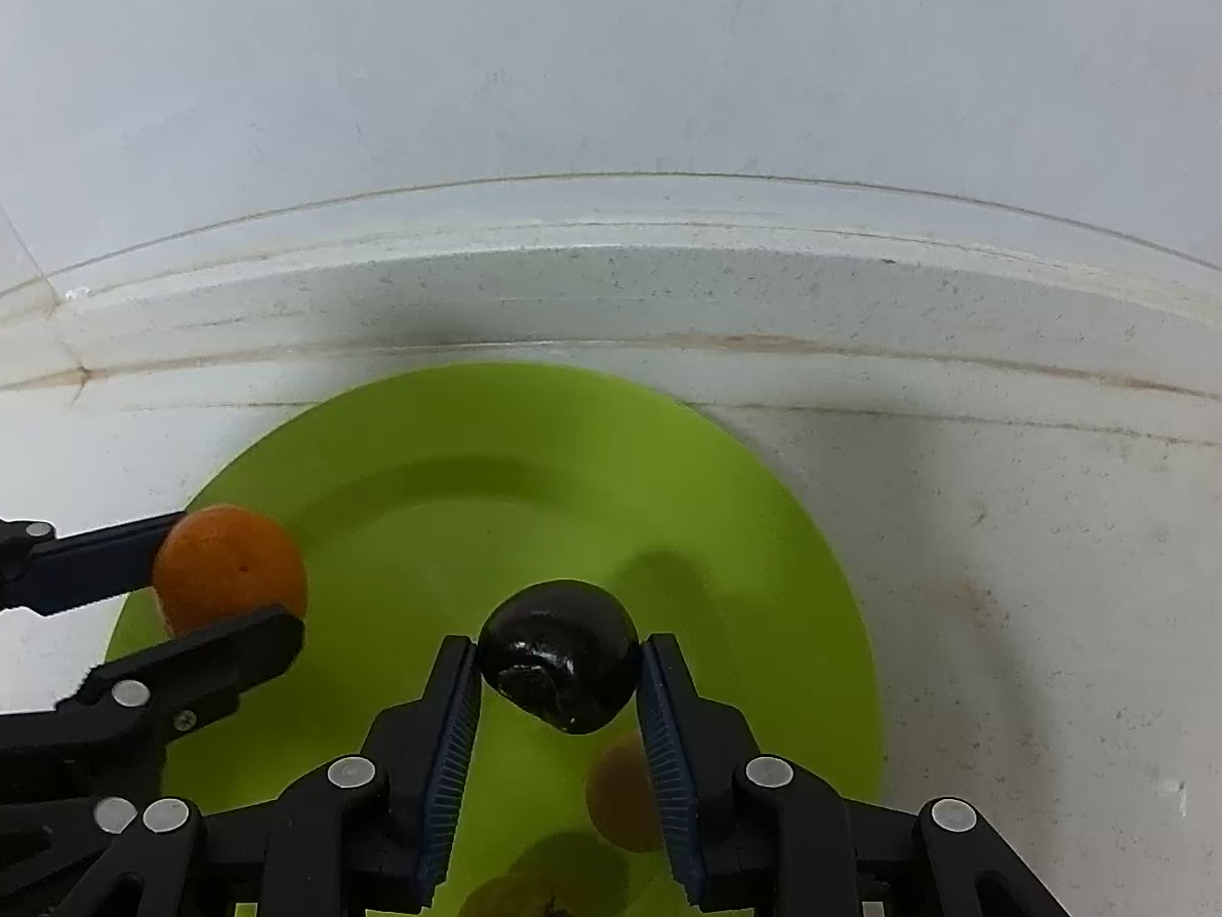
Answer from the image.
### Starting from the middle of the photo, should the arm slide left or right to touch the green plate near (425, 492)?
left

### Sweeping sideways from the photo's centre, which direction gets you to the edge without ever passing the green plate near (425, 492), right or left?
right

